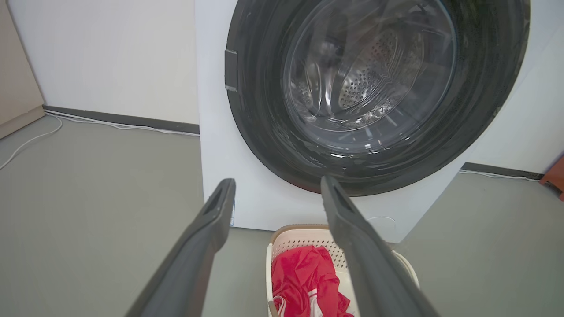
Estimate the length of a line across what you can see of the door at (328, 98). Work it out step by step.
Physical size ≈ 50.4 cm
Opposite edges: (229, 98), (506, 98)
Size in the image = 506 - 229 = 277 px
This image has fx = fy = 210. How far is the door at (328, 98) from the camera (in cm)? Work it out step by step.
Distance = focal length * physical size / size in the image = 210 * 50.4 / 277 = 38.2 cm
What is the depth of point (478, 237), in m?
0.774
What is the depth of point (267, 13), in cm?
31.9
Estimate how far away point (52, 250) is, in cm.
51.8
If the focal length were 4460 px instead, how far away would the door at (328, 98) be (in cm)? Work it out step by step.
Distance = focal length * physical size / size in the image = 4460 * 50.4 / 277 = 811.5 cm
